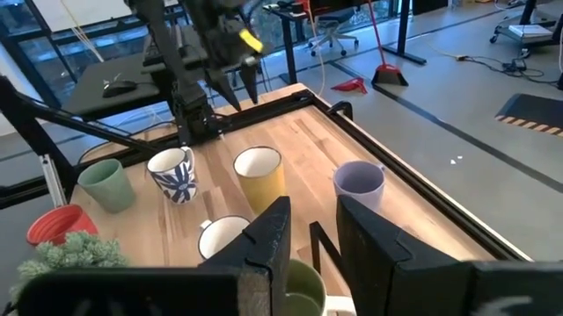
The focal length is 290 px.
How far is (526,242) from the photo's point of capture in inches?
54.56

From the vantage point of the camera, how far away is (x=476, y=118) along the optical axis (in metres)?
2.269

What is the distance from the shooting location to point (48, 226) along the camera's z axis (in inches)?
20.26

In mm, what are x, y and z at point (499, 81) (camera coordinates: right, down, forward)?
(2005, -733, 2677)

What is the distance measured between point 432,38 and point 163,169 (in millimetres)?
4161

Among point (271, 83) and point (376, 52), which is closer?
point (271, 83)

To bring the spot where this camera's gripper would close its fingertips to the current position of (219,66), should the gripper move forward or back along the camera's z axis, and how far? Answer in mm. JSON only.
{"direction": "forward", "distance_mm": 387}

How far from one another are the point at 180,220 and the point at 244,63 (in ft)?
1.162

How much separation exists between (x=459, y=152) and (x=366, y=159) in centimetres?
163.3

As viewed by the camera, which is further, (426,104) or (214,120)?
(426,104)

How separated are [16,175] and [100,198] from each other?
2644 millimetres

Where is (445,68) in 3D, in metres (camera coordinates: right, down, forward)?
(1.696, -0.970, 3.037)

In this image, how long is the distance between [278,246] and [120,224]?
678 millimetres

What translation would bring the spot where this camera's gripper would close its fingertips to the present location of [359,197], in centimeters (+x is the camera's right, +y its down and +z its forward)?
(10.8, 4.6, 36.1)

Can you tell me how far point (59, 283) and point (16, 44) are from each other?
159.66 inches

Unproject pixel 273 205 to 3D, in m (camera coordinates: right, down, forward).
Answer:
(-0.004, 0.015, 0.092)

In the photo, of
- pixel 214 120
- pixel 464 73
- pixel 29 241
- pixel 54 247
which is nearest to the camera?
pixel 54 247

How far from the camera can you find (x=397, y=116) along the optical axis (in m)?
2.430

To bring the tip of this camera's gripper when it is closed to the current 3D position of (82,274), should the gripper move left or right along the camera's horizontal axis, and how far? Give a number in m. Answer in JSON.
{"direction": "left", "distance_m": 0.036}

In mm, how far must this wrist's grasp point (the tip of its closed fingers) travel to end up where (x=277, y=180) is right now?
425

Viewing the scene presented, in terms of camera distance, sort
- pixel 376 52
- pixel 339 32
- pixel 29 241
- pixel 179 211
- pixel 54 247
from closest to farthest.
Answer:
pixel 54 247 → pixel 29 241 → pixel 179 211 → pixel 376 52 → pixel 339 32

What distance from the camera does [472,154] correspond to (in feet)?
6.342

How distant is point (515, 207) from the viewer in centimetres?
155.5

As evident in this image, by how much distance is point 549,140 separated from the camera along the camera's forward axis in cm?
194.3

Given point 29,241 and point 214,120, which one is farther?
point 214,120

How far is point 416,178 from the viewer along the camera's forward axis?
0.597 meters

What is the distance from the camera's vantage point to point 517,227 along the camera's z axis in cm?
145.7
